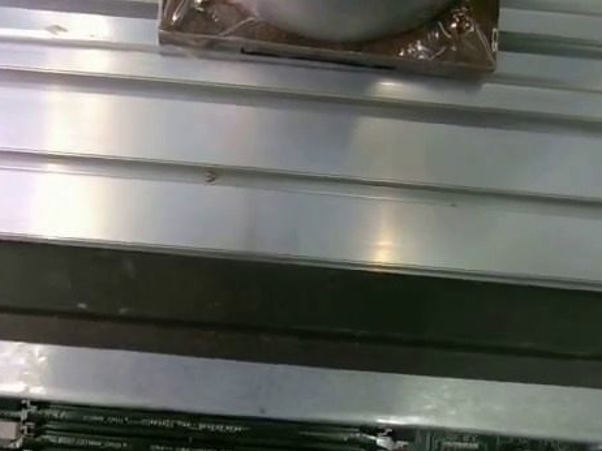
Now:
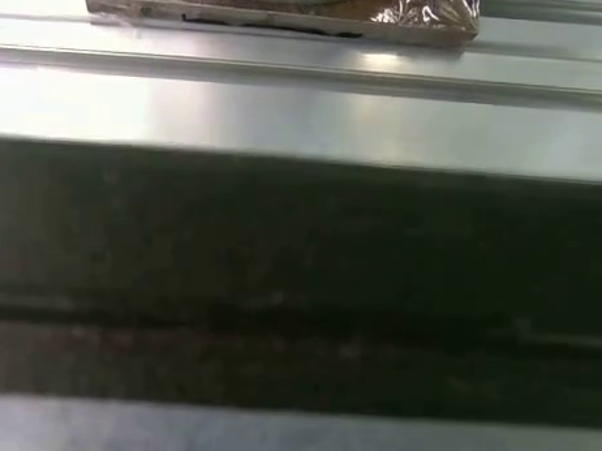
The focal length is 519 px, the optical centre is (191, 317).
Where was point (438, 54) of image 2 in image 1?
[461, 84]
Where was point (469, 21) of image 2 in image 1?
[489, 58]
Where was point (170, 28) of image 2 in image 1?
[229, 59]
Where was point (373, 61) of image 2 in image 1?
[404, 90]
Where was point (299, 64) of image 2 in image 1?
[340, 92]
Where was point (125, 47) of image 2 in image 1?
[191, 76]
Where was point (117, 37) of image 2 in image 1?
[183, 66]
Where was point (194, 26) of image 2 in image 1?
[251, 58]
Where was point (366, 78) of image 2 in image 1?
[399, 105]
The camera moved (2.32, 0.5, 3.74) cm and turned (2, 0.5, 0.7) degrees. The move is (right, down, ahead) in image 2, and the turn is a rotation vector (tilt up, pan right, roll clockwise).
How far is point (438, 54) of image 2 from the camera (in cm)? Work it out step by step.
In image 1: (461, 84)
Lens distortion: small
Corrected for the turn = (461, 84) rotated by (-2, -0.5, -0.7) degrees = (449, 103)
Shift in y = 103 - 54 = 49 px
Pixels from centre = 103 - 317 = -214 px
Depth = (focal length · move down - pixels from centre · move ahead) / shift = (519 · 0.5 - (-214) · 3.74) / 49 = (259.5 - (-800.36)) / 49 = 1059.86 / 49 = 21.6 cm
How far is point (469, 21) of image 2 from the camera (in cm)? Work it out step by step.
In image 1: (489, 58)
Lens distortion: small
Corrected for the turn = (489, 58) rotated by (-2, -0.5, -0.7) degrees = (475, 78)
Shift in y = 78 - 21 = 57 px
Pixels from centre = 78 - 317 = -239 px
Depth = (focal length · move down - pixels from centre · move ahead) / shift = (519 · 0.5 - (-239) · 3.74) / 57 = (259.5 - (-893.86)) / 57 = 1153.36 / 57 = 20.2 cm
